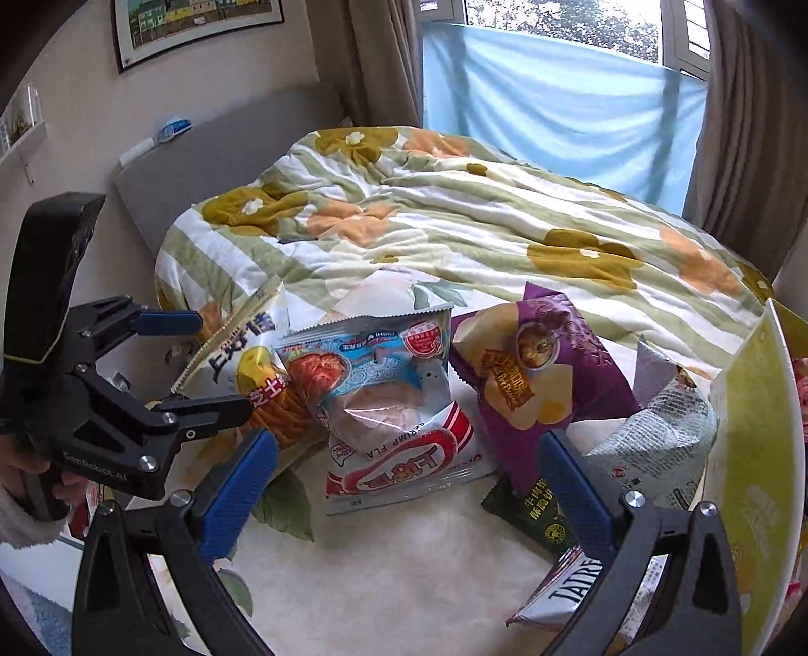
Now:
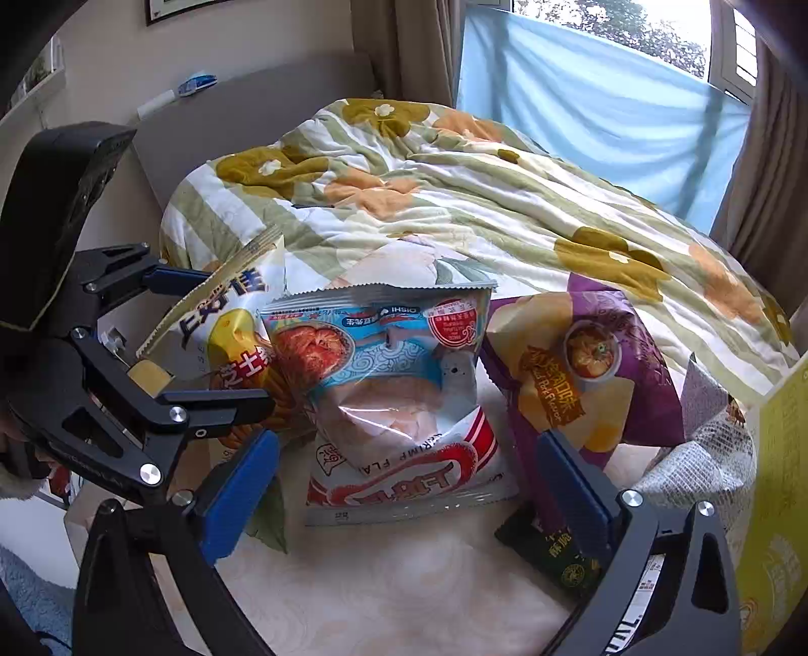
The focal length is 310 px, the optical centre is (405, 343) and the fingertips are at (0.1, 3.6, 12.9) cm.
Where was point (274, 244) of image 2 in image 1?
[277, 290]
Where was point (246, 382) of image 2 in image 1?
[270, 402]
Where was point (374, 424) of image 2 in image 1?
[371, 420]
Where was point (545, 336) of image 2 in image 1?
[498, 340]
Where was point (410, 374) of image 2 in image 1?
[395, 381]
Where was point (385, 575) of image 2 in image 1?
[396, 548]
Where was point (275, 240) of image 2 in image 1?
[277, 286]
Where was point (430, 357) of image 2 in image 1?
[408, 366]
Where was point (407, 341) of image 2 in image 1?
[389, 357]
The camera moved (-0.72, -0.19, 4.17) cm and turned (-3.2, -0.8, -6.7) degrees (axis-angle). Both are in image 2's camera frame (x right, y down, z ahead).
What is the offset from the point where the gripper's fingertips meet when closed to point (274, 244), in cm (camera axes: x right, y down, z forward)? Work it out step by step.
Match in image 1: (277, 290)
Lens distortion: too large to triangulate
Depth by eye: about 16.7 cm
Right of the camera: about -7.8 cm
Down from the camera: about -5.9 cm
Offset = (right, down, depth) - fingertips = (-7.8, -5.9, 16.7) - (0.1, 3.6, 12.9) = (-7.9, -9.5, 3.8) cm
Between the fingers? no
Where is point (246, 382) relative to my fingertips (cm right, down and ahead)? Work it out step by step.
Match in image 1: (270, 402)
Lens distortion: too large to triangulate
Depth by eye: about 13.1 cm
Right of the camera: about -7.5 cm
Down from the camera: about 1.8 cm
Offset = (right, down, depth) - fingertips = (-7.5, 1.8, 13.1) - (0.1, 3.6, 12.9) = (-7.6, -1.8, 0.2) cm
Between the fingers? no
